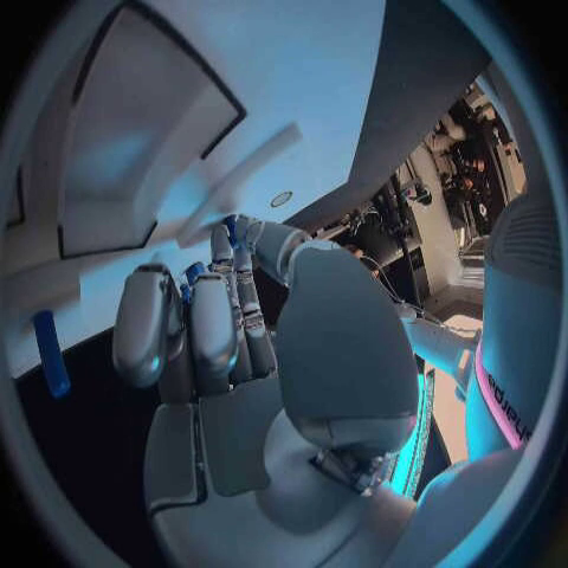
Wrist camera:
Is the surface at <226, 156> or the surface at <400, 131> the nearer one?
The surface at <226, 156>
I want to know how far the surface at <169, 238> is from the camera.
0.098 m
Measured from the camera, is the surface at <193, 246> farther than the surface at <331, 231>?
No
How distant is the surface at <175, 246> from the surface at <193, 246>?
0.020 m
